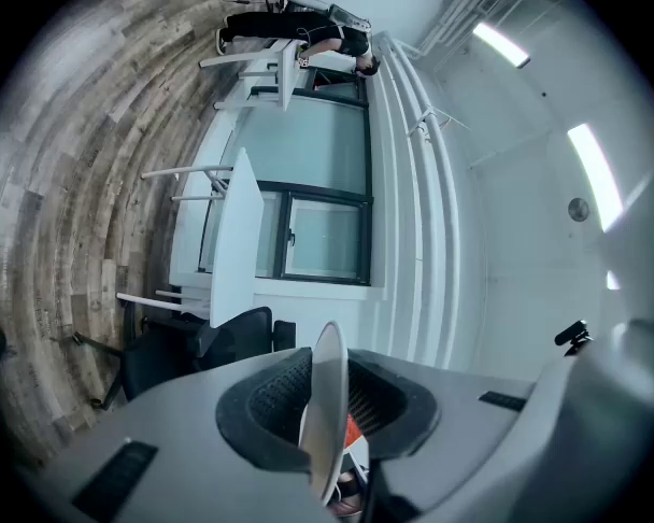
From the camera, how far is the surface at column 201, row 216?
approx. 4.3 feet
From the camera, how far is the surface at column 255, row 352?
approx. 3.2 feet
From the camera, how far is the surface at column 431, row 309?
approx. 3.5 feet
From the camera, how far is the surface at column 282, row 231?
approx. 5.0 feet
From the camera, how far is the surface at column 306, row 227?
approx. 5.4 feet
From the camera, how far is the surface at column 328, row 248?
approx. 5.5 feet
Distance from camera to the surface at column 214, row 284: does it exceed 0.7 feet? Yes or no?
yes
